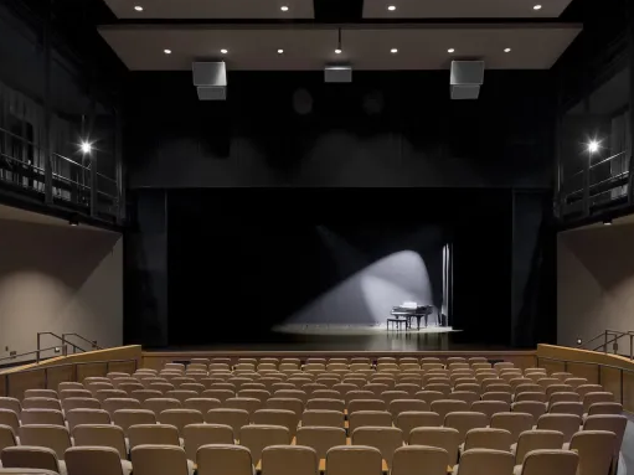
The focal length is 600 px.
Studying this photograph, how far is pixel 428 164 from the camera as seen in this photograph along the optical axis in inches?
616

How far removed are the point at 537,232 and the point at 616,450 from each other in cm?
1103

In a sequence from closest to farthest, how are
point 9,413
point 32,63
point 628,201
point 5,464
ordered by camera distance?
point 5,464, point 9,413, point 628,201, point 32,63

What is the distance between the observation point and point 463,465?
4.06 metres

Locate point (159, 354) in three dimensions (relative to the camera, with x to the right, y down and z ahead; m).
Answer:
(-3.76, 2.82, 14.52)

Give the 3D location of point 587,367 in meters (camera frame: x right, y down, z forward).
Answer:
(5.46, 2.62, 11.56)

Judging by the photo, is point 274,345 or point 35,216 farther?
point 274,345

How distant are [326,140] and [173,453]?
12259 mm

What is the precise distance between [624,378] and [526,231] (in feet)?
21.1

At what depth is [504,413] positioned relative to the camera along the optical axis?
557 centimetres

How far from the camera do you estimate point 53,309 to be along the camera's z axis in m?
15.6

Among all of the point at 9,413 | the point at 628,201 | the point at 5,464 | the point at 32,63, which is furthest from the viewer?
the point at 32,63

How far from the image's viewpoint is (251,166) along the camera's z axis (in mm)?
15892

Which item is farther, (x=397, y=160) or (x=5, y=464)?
(x=397, y=160)

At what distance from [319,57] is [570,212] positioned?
7.29 metres

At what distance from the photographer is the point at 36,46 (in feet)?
42.4

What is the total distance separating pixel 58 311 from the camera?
1563 cm

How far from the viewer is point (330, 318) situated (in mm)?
21843

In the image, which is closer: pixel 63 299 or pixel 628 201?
pixel 628 201

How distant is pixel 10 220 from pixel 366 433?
12.5 meters

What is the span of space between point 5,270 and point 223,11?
7.84 metres

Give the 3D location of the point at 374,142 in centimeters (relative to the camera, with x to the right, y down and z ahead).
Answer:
(152, -248, 1574)

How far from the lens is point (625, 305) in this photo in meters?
14.5
